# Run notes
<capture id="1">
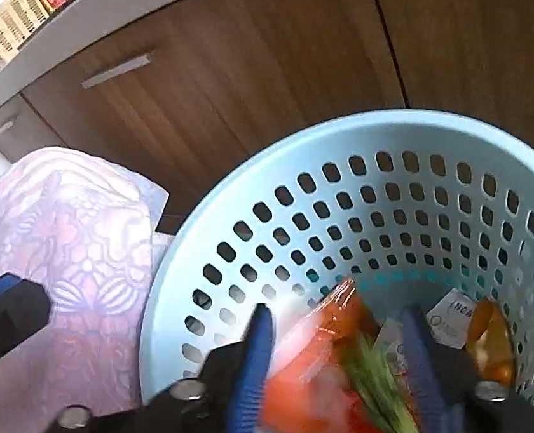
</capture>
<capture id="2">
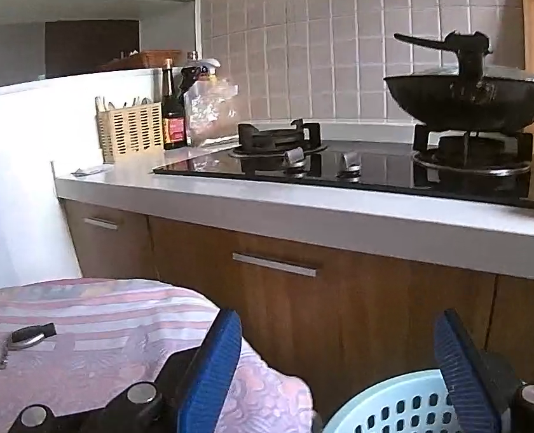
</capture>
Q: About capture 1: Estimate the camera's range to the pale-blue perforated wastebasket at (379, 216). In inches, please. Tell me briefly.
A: The depth is 12.7 inches.
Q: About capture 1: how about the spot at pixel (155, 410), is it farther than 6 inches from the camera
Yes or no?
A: no
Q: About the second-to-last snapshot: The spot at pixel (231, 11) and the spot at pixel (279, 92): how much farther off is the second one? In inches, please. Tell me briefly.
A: Close to 2.4 inches.
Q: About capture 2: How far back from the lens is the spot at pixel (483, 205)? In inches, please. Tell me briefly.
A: The spot at pixel (483, 205) sits about 16.5 inches away.
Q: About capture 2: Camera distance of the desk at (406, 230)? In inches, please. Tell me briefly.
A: Depth: 16.2 inches.
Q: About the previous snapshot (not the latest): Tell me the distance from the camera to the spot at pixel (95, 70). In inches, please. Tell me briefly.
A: Maybe 16.7 inches.
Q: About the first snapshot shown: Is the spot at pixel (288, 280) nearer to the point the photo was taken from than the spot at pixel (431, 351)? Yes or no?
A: no
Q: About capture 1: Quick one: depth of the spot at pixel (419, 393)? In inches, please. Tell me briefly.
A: Somewhere near 3.6 inches.
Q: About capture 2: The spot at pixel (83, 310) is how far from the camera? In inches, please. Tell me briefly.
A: The depth is 19.2 inches.
